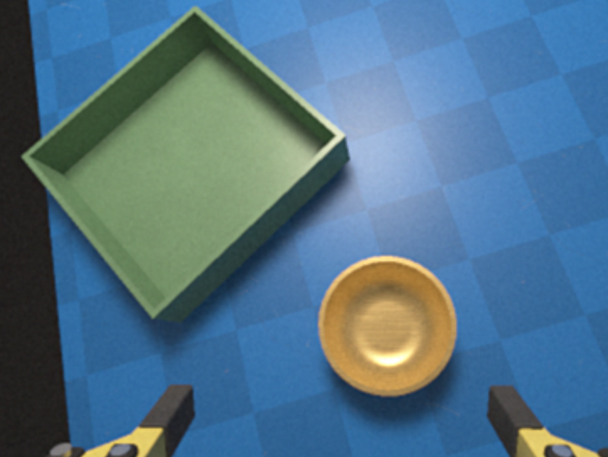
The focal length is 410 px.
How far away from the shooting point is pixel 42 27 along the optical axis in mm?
399

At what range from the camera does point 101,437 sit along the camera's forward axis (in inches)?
11.03

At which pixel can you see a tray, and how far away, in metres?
(187,164), 0.325 metres

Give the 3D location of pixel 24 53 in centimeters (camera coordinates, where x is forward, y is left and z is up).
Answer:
(147.0, 90.2, 56.6)

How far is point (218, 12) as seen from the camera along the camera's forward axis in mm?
366

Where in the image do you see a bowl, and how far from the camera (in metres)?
(388, 326), 0.259 metres

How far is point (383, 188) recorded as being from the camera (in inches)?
11.46

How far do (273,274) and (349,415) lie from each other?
105 mm

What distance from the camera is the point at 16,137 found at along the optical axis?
1.374 m

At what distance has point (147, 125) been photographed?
1.123ft

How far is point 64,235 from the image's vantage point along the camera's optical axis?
0.332 meters

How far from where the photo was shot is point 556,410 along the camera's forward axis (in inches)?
9.00

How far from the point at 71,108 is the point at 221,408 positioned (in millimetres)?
272

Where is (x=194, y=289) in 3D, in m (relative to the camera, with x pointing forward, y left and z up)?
(0.272, 0.069, -0.040)
